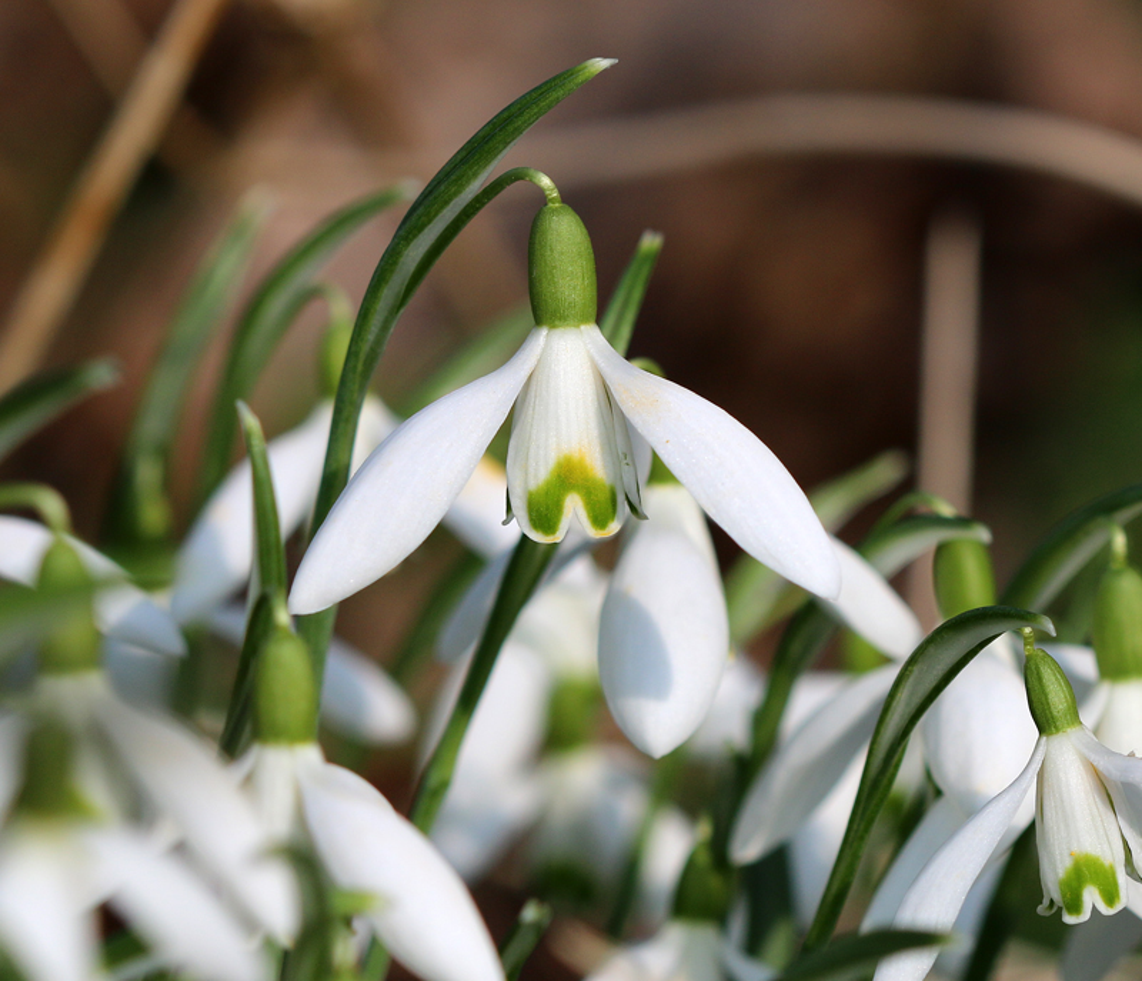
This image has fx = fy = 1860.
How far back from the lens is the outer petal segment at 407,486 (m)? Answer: The outer petal segment at 407,486 sits about 0.099 m away.
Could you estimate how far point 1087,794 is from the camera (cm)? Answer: That's 10.1 cm.
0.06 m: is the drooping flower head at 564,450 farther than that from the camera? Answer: Yep
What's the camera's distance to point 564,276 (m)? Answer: About 0.105 m from the camera.
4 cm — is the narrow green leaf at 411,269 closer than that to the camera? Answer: Nope
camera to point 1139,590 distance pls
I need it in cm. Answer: The depth is 11.3 cm.
